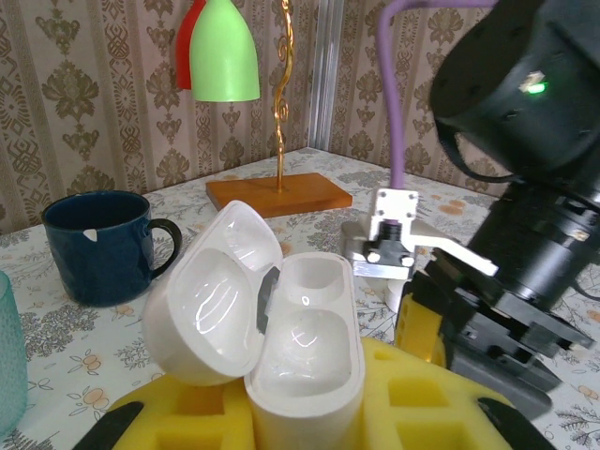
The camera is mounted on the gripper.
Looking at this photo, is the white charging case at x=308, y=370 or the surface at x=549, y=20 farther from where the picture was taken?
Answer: The surface at x=549, y=20.
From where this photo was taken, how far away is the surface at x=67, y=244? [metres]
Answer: 0.305 meters.
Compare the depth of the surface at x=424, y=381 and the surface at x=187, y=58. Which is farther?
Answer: The surface at x=187, y=58.
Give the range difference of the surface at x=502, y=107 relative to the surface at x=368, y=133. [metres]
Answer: -0.725 meters.
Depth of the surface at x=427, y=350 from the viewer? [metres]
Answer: 0.228 meters.
